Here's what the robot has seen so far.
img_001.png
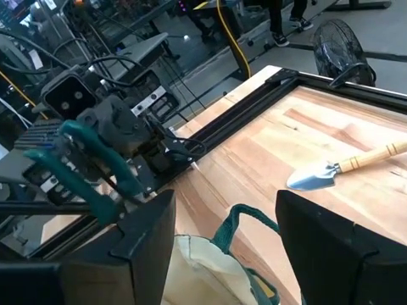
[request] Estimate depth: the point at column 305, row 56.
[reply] 2687 millimeters.
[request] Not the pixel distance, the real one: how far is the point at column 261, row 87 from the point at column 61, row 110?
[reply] 505 millimeters.
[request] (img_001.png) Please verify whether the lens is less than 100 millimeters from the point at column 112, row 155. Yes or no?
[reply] No.
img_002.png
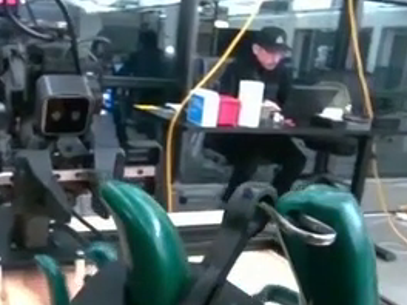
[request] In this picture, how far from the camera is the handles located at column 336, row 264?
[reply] 96 millimeters.
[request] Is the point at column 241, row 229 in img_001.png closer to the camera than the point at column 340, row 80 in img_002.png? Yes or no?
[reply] Yes.
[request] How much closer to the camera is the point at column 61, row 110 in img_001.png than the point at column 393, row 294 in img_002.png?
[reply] 2562 millimeters.
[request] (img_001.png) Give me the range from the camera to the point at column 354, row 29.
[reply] 2630 millimeters.
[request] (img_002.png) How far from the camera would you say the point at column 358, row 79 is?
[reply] 3807 millimeters.
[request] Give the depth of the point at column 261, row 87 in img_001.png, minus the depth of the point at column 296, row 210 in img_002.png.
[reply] 595 millimeters.
